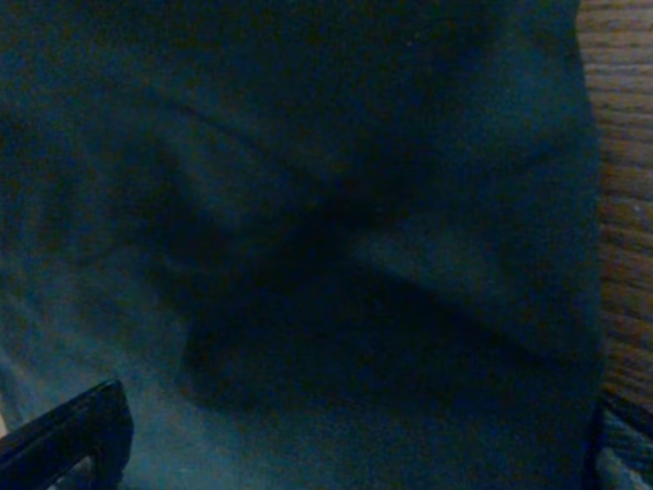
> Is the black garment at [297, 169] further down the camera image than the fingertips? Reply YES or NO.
NO.
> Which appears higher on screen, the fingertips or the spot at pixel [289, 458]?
The fingertips.
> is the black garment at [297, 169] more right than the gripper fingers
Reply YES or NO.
NO.
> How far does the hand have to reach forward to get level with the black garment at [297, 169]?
1.8 inches.
